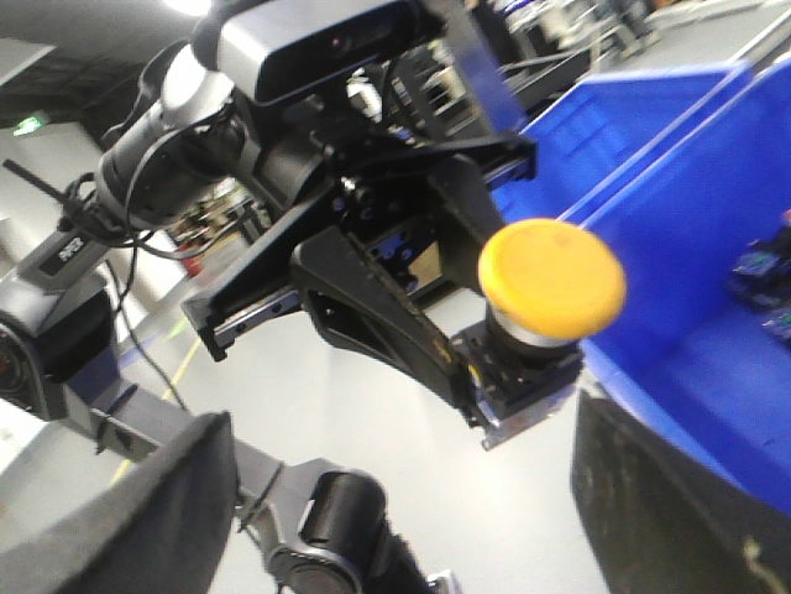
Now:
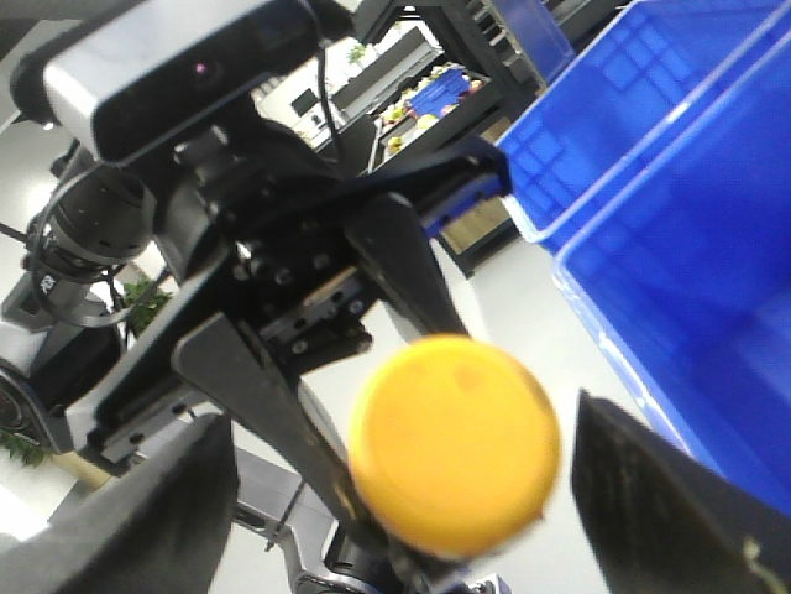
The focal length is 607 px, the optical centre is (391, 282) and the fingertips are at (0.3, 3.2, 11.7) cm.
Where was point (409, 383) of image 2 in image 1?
[521, 239]
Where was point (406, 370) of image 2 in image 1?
[517, 233]
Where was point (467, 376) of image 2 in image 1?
[561, 238]
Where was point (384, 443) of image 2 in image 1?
[511, 272]
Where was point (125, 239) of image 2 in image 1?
[167, 206]
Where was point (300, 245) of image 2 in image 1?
[379, 188]
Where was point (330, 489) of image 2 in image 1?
[431, 343]
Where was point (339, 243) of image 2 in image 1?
[408, 195]
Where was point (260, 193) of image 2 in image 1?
[363, 142]
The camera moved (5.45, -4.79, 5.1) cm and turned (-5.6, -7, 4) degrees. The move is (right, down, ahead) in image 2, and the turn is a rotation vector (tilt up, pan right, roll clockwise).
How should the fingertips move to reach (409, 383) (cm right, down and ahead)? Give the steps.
Match in image 1: (521, 239)
Lens distortion: small
Without the rotation = (521, 239) rotated by (5.6, 7, -4) degrees = (598, 164)
Disparity in y = 164 − 383 = -219 px
Pixels from centre = 164 − 282 = -118 px
Depth = (focal length × move down − pixels from centre × move ahead) / disparity = (607 × (-4.79) − (-118) × 5.1) / (-219) = (-2907.53 − (-601.8)) / (-219) = -2305.73 / (-219) = 10.5 cm
Right of the camera = (x − centre x) × depth / focal length = (409 − 391) × 10.5 / 607 = 0.3 cm
Down from the camera = (y − centre y) × depth / focal length = (383 − 282) × 10.5 / 607 = 1.7 cm
From the fingertips = (right, down, depth) − fingertips = (0.3, 1.7, 10.5) − (0.3, 3.2, 11.7) = (0.0, -1.5, -1.2) cm
Between the fingers? maybe
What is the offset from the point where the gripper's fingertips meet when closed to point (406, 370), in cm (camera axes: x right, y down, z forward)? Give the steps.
Match in image 1: (517, 233)
Lens distortion: small
Without the rotation = (517, 233) rotated by (5.6, 7, -4) degrees = (593, 158)
Disparity in y = 158 − 370 = -212 px
Pixels from centre = 158 − 282 = -124 px
Depth = (focal length × move down − pixels from centre × move ahead) / disparity = (607 × (-4.79) − (-124) × 5.1) / (-212) = (-2907.53 − (-632.4)) / (-212) = -2275.13 / (-212) = 10.7 cm
Right of the camera = (x − centre x) × depth / focal length = (406 − 391) × 10.7 / 607 = 0.3 cm
Down from the camera = (y − centre y) × depth / focal length = (370 − 282) × 10.7 / 607 = 1.6 cm
From the fingertips = (right, down, depth) − fingertips = (0.3, 1.6, 10.7) − (0.3, 3.2, 11.7) = (0.0, -1.6, -1.0) cm
Between the fingers? no
